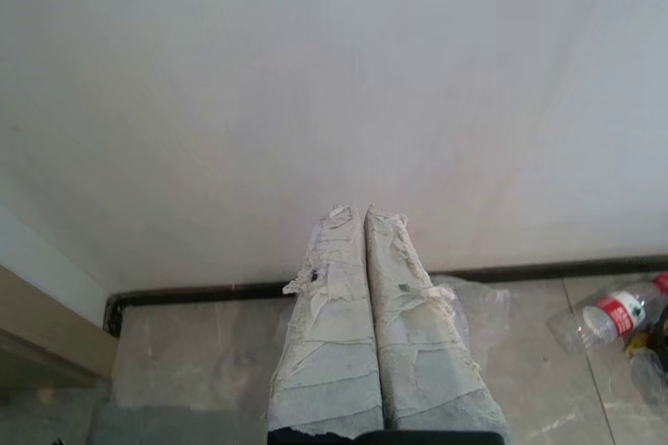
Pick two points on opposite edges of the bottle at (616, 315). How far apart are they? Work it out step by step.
Actual size ~ 6.5 cm
Edges: (608, 295), (624, 335)
Size in the image = sqrt((624 - 608)**2 + (335 - 295)**2) = 43 px
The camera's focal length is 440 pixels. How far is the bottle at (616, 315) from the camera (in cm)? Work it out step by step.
Distance from the camera = focal length * actual size / size in the image = 440 * 6.5 / 43 = 66.5 cm
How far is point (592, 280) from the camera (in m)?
0.756
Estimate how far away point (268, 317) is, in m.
0.776
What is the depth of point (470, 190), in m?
0.564
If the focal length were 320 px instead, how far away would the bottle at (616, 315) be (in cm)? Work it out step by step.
Distance from the camera = focal length * actual size / size in the image = 320 * 6.5 / 43 = 48.4 cm
